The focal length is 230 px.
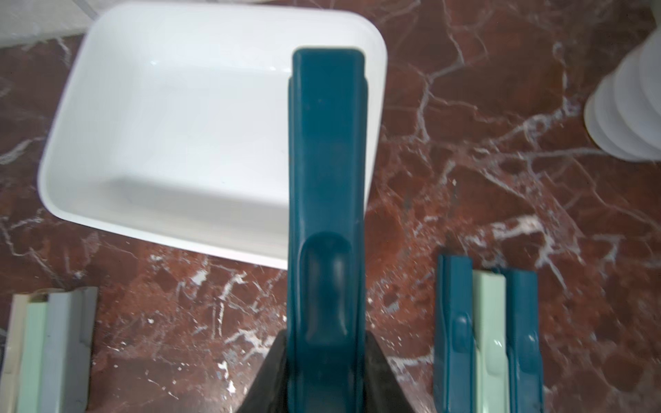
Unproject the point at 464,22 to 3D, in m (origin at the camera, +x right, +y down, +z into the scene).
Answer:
(0.183, -0.223, 0.300)

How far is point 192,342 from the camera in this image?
0.908 feet

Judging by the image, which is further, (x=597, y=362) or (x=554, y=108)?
(x=554, y=108)

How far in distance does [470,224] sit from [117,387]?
0.45 metres

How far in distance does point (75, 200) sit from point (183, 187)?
0.10 meters

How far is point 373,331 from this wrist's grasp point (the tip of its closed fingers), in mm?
186

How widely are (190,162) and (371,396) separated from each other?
12.94 inches

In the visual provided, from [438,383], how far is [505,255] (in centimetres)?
14.3

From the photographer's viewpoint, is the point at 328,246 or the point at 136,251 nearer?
the point at 328,246

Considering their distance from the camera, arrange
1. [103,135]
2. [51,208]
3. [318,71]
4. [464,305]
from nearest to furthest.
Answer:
[318,71]
[464,305]
[51,208]
[103,135]

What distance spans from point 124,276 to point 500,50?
54.8 centimetres

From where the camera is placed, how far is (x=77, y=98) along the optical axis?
0.27m

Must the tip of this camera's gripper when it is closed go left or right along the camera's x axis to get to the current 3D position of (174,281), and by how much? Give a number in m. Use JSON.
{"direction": "left", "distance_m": 0.187}

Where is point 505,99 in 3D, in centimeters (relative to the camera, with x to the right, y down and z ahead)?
(21.9, -12.1, 27.8)

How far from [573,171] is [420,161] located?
163 millimetres

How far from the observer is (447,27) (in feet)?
0.99

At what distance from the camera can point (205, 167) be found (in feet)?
1.00

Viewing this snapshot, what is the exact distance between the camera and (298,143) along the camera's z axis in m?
0.07

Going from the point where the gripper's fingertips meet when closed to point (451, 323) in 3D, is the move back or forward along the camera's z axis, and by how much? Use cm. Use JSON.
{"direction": "forward", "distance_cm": 12.3}

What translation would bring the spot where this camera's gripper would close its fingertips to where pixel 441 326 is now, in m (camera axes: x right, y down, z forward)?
(0.117, 0.060, 0.136)

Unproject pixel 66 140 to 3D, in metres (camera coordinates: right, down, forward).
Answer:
(-0.293, -0.071, 0.263)

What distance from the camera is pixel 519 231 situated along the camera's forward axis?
0.25 meters

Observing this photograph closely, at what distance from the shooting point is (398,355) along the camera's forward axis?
0.25 m

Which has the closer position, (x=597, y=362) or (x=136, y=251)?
(x=597, y=362)

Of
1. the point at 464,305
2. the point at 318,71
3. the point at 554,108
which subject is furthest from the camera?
the point at 554,108

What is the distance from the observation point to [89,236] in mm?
315

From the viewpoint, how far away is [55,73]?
368mm
